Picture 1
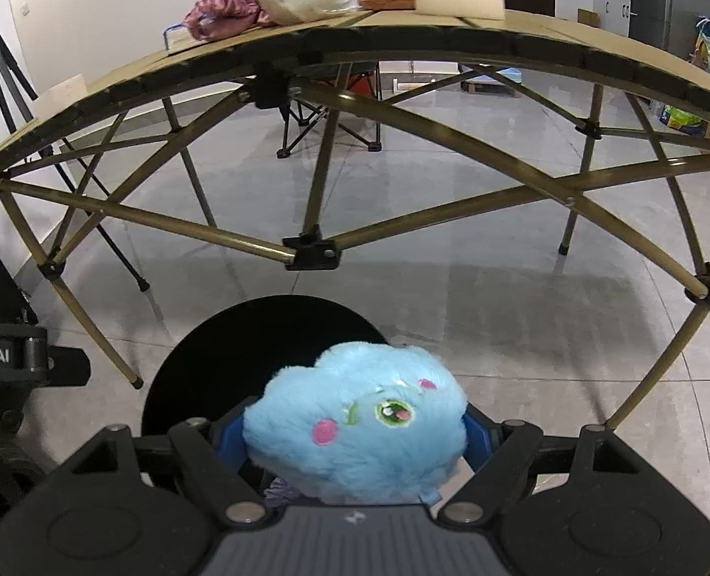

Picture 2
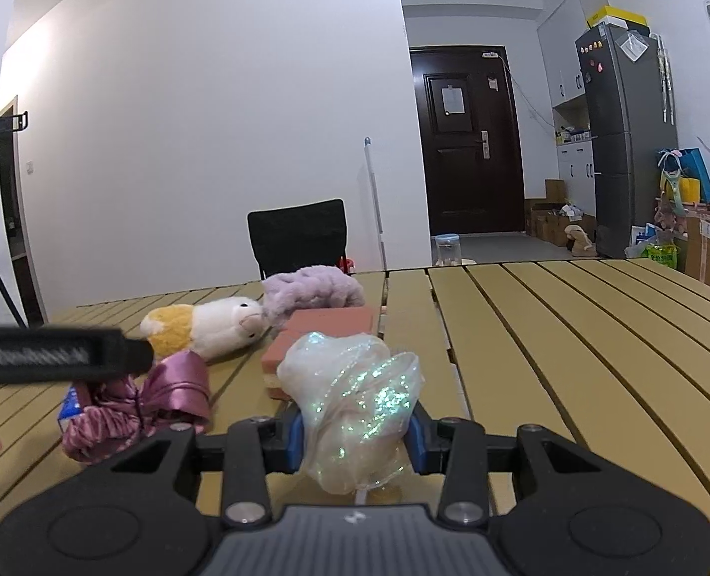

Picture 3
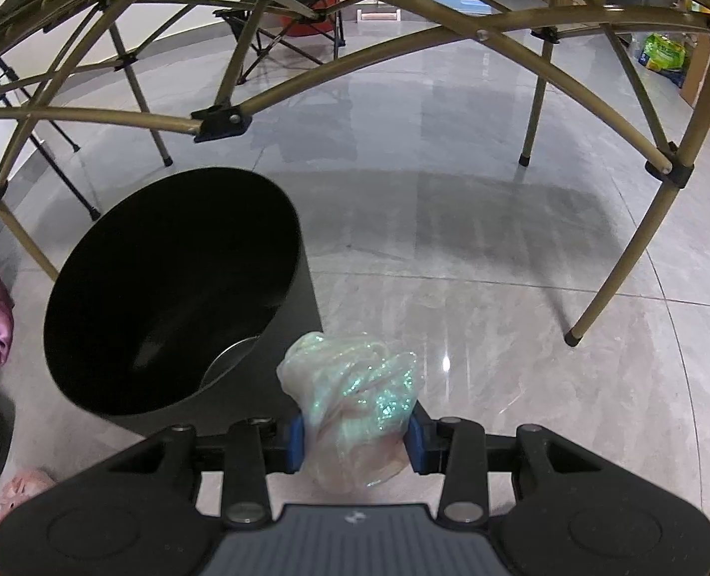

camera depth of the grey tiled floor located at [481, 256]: 22.2 inches
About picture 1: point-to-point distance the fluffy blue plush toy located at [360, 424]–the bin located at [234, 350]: 10.9 inches
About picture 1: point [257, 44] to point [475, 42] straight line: 3.7 inches
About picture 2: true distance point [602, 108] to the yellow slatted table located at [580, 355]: 108.9 inches
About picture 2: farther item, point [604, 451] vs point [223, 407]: point [223, 407]
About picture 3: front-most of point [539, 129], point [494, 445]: point [494, 445]
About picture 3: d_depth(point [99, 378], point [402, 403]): 5.2 inches
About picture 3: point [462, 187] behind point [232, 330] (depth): 7.7 inches
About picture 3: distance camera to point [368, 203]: 25.5 inches
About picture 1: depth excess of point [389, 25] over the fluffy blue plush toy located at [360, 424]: 1.0 inches
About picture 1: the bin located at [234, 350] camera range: 13.8 inches
